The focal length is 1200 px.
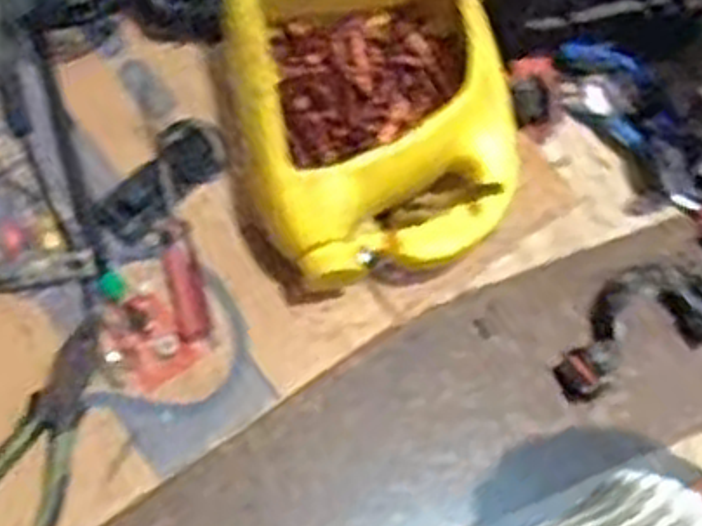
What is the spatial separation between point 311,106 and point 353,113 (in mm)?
31

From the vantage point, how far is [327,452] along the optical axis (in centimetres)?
80.2

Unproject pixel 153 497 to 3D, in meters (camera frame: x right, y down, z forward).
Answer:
(-0.127, 0.151, 0.776)

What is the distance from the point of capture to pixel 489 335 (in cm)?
84.9

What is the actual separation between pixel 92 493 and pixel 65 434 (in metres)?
0.042

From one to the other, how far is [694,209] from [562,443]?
0.675 ft

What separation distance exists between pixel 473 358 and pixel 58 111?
1.150 ft

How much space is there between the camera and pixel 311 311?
2.732 feet

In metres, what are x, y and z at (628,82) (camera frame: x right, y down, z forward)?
(0.208, -0.136, 0.897)

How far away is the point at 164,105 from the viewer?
2.888 feet

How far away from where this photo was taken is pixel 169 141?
844mm

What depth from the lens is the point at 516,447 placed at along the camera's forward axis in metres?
0.822

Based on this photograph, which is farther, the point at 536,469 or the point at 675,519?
the point at 536,469

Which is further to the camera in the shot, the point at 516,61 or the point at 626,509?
the point at 516,61

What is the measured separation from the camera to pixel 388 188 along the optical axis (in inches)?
30.80

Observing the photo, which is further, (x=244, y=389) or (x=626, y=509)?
(x=244, y=389)

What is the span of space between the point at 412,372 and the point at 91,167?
0.272 m

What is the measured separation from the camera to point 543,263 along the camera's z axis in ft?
2.884

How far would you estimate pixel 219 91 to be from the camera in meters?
0.876

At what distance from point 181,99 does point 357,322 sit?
0.215m

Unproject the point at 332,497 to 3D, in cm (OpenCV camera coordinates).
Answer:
(-1.2, 15.5, 79.5)
